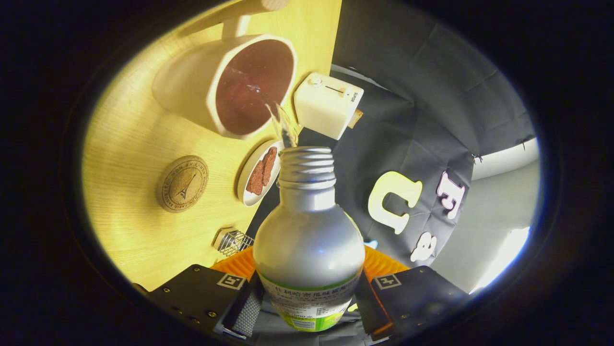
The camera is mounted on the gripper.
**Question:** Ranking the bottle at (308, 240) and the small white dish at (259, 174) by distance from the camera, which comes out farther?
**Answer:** The small white dish

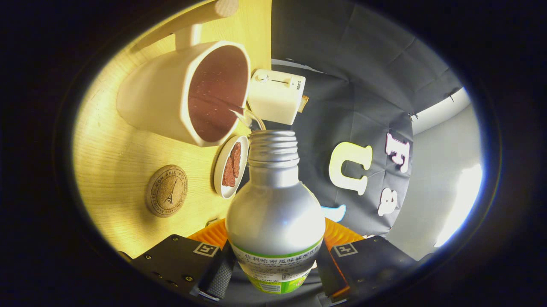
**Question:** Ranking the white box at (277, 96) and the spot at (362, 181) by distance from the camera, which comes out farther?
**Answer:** The spot at (362, 181)

